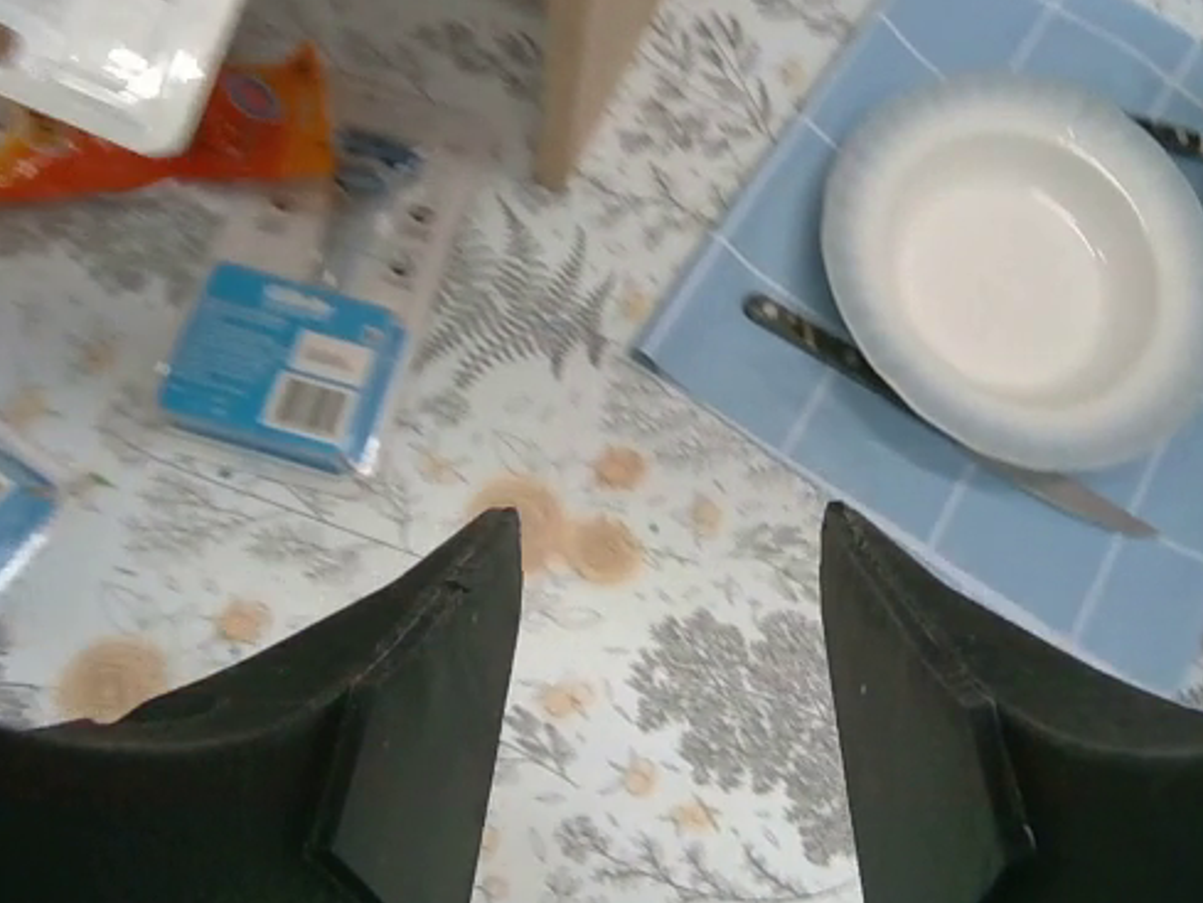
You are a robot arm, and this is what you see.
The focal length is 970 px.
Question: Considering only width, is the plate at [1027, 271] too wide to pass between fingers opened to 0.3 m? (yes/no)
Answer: no

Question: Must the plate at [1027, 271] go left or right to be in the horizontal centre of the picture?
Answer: left

